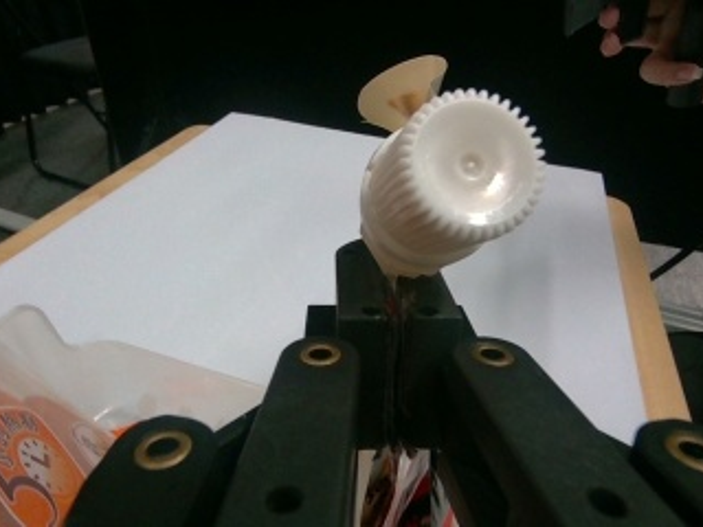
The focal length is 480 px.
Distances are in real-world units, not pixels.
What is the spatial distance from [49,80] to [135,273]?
244.2cm

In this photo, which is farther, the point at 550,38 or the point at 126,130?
the point at 126,130

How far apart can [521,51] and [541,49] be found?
0.135 feet

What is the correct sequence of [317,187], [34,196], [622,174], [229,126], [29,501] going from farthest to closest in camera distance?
[34,196], [622,174], [229,126], [317,187], [29,501]

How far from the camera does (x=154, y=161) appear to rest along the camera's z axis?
601 millimetres

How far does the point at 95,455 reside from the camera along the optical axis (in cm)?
20.1

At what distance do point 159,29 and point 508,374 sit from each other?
5.143 feet

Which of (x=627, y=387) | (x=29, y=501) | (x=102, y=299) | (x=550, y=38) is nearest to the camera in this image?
(x=29, y=501)

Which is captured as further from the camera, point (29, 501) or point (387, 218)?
point (29, 501)

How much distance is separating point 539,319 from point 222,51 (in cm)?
126.0

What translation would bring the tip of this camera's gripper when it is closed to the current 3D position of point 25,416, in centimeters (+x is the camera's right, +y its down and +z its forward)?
(-12.8, 5.0, 6.0)

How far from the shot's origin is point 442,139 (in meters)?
0.074

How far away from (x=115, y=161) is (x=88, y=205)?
1.243 metres

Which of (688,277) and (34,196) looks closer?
(688,277)

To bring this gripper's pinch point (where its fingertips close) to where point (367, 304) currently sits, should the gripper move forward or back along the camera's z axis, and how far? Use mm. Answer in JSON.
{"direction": "back", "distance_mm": 30}

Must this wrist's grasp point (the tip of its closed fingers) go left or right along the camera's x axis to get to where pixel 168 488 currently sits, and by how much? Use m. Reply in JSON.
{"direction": "left", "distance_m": 0.025}

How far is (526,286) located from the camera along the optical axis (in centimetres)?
40.8

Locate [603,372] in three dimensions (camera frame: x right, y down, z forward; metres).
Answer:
(0.175, 0.076, 0.337)

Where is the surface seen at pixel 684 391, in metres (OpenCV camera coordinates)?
(0.248, 0.096, 0.362)

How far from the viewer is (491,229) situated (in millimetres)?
74

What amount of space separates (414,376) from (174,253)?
0.375 metres

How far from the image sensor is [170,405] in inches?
10.58

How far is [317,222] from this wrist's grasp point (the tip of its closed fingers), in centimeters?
36.0

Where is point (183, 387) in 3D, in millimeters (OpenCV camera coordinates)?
(-92, 68, 258)

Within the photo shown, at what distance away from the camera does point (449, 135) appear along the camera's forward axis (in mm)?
74

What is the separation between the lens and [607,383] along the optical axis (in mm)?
329

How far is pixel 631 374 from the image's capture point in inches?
13.24
